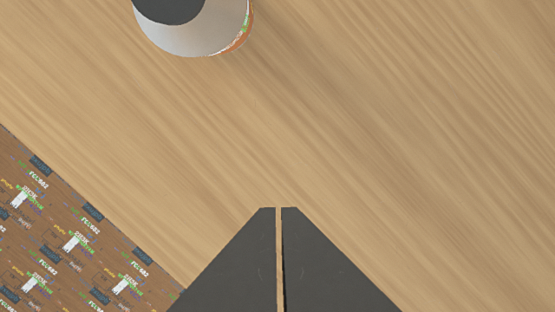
Compared with the jaws, the bottle is off to the left.
The approach-axis offset between the TCP and the bottle is 104 millimetres.
Lining up the fingers on the surface at (x=342, y=240) means moving them 60 millimetres to the right and 123 millimetres down.
Centering the claw on the surface at (x=427, y=35) means moving it 121 millimetres to the right and 51 millimetres up.
